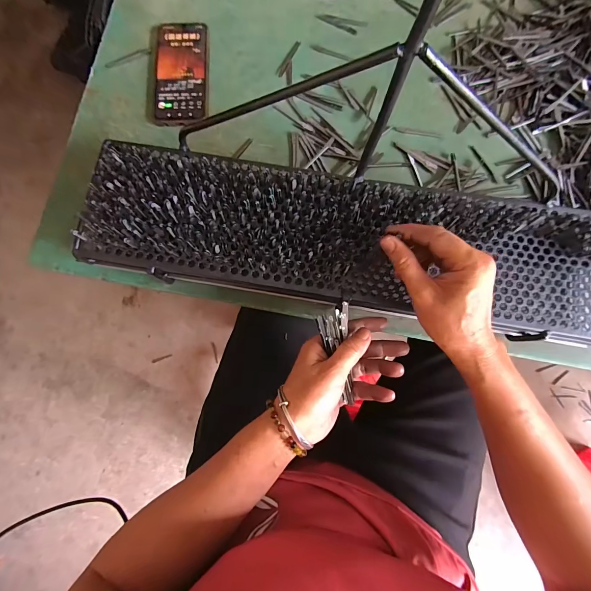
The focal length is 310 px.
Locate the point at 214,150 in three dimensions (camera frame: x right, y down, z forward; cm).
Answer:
(-11.2, -20.2, 42.7)

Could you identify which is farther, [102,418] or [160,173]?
[102,418]

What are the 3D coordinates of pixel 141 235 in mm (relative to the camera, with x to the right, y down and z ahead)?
(-166, -65, 332)

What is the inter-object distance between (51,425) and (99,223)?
0.974 metres

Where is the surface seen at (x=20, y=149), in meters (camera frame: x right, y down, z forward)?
(-1.004, -0.535, 1.121)

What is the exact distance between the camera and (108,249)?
339mm

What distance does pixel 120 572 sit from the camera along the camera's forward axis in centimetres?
24.3

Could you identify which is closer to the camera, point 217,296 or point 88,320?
point 217,296

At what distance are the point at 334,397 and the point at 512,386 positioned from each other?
5.69 inches

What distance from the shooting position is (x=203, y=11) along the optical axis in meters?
0.467

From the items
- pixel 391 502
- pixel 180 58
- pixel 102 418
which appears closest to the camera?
pixel 391 502

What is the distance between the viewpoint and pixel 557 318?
32.5 cm

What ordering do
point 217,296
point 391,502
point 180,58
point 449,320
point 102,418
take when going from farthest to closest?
point 102,418
point 180,58
point 217,296
point 391,502
point 449,320

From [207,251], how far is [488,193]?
384mm

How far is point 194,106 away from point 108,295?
2.622 feet

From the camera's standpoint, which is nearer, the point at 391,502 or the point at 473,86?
the point at 391,502

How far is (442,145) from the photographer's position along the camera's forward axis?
43.4 centimetres

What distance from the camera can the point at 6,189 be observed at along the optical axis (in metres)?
1.087

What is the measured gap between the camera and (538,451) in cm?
24.1

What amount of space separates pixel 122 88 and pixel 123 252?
0.933ft

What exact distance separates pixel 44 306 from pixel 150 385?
0.439 m

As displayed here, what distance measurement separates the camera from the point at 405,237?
268 millimetres

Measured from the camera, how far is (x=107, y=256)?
343 millimetres
